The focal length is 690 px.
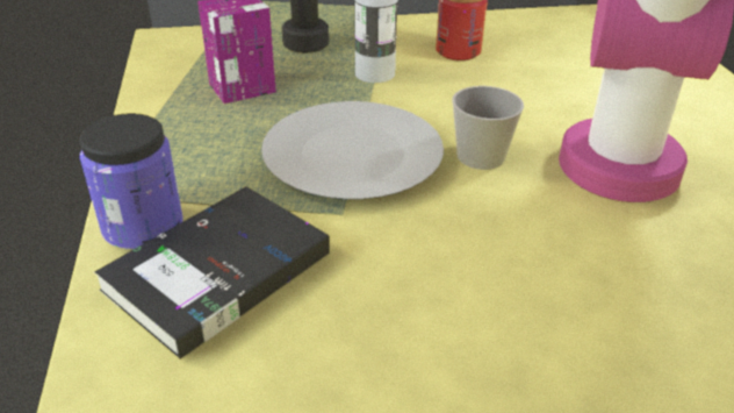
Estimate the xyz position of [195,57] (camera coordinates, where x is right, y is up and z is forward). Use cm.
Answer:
(-26.8, 23.3, 107.4)

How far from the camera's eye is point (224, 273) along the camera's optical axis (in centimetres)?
64.4

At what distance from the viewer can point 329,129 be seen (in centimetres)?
89.1

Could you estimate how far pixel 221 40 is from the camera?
896 mm

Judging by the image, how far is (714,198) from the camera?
0.789 m

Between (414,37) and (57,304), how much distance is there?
40.18 inches

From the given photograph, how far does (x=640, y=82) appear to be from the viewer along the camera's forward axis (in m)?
0.723

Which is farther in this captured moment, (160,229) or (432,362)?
(160,229)

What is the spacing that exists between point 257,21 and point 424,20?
396mm

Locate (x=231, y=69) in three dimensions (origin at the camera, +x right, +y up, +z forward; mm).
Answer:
(-182, 185, 926)

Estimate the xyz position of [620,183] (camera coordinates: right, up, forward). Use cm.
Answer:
(28.2, 2.6, 76.4)

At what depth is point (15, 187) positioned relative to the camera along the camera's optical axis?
1.929m

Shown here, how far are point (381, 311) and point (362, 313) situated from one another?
17 millimetres

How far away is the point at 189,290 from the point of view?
626mm

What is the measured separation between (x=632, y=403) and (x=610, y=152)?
1.043ft

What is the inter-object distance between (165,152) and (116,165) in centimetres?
4.8

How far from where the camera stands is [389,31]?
967 millimetres

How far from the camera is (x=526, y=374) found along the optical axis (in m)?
0.586

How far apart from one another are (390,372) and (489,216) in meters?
0.243
